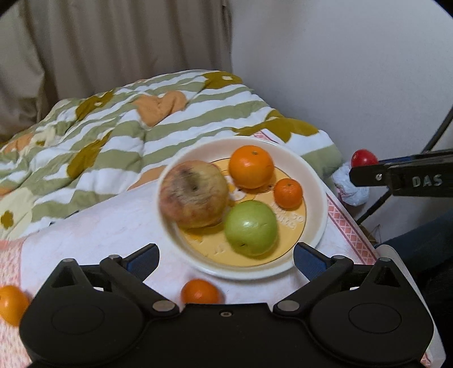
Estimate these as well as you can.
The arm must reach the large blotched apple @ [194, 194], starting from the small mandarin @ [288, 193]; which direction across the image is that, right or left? left
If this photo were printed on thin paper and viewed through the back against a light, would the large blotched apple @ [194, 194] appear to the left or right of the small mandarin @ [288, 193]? right
